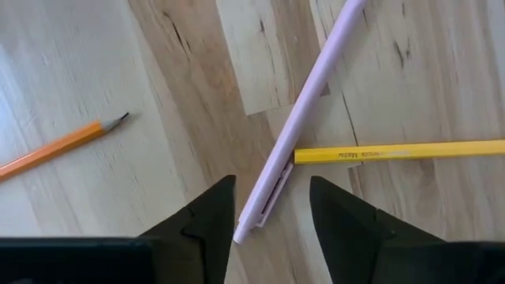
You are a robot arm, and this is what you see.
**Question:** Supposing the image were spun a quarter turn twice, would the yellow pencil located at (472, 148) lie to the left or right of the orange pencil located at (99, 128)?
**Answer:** left

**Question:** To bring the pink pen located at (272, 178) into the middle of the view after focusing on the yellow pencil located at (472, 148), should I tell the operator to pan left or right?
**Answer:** left

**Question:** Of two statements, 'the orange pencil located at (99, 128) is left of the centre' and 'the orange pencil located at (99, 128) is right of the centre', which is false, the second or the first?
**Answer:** the second

